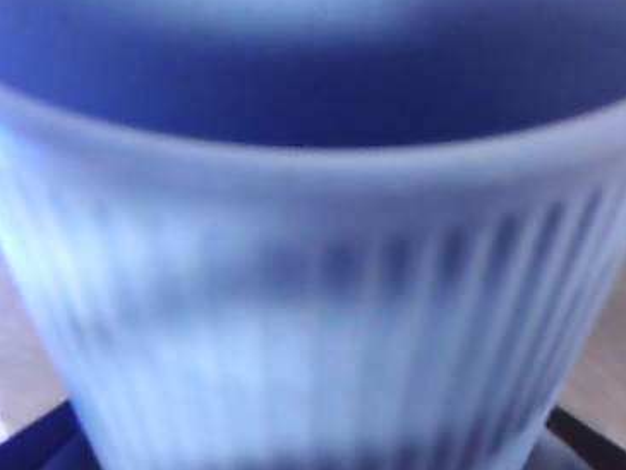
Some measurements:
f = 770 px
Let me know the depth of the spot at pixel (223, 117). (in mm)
118 millimeters
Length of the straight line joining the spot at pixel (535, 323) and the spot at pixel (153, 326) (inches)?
1.3 inches
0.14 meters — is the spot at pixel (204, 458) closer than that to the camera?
yes
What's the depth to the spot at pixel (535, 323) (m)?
0.068 meters
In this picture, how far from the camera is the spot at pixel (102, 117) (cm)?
10.3 centimeters
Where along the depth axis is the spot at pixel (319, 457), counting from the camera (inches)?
2.8 inches
